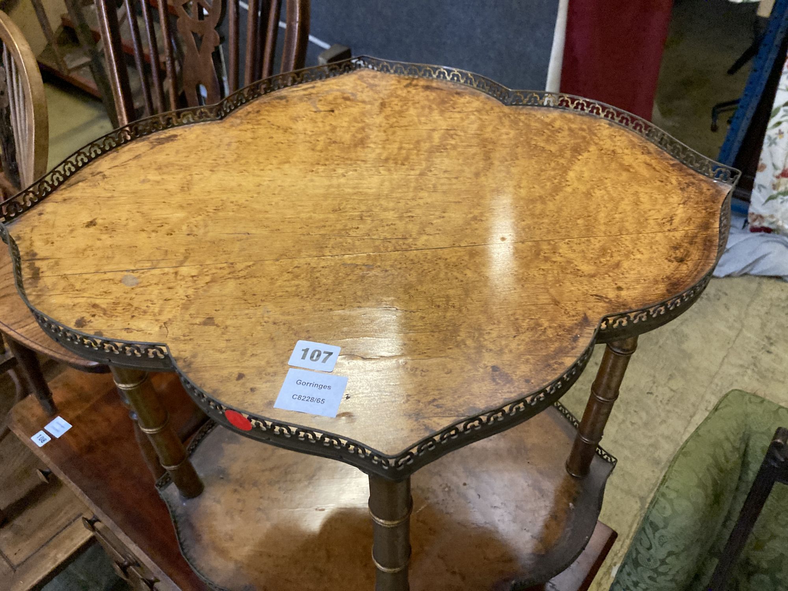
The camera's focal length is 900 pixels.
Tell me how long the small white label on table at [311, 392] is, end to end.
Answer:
Roughly 0.049 metres
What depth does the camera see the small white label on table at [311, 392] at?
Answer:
Roughly 0.679 metres
